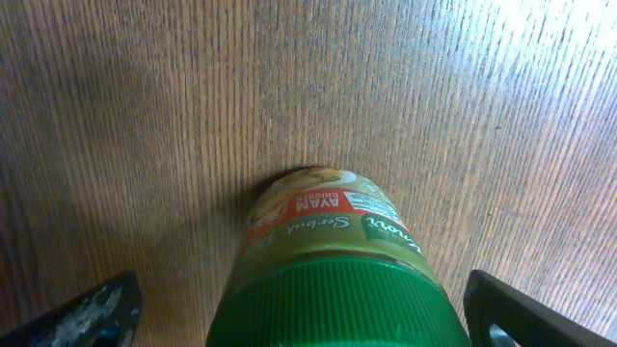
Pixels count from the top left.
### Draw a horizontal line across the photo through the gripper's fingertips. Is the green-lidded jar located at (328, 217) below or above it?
above

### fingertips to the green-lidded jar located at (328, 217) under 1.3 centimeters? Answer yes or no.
no

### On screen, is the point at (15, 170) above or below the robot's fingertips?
above

